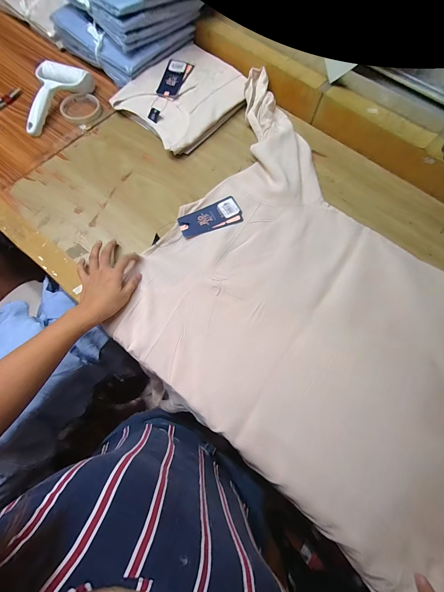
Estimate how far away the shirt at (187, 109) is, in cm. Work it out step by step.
Edges: (146, 128), (221, 59)
Physical size: about 22.8 cm
Size in pixels = sqrt((221 - 146)^2 + (128 - 59)^2) = 102 px
Focal length: about 270 px
Depth = focal length * physical size / size in pixels = 270 * 22.8 / 102 = 60.4 cm
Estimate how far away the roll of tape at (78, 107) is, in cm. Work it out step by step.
Edges: (59, 109), (102, 109)
Physical size: about 9.7 cm
Size in pixels = 102 - 59 = 43 px
Depth = focal length * physical size / size in pixels = 270 * 9.7 / 43 = 60.9 cm
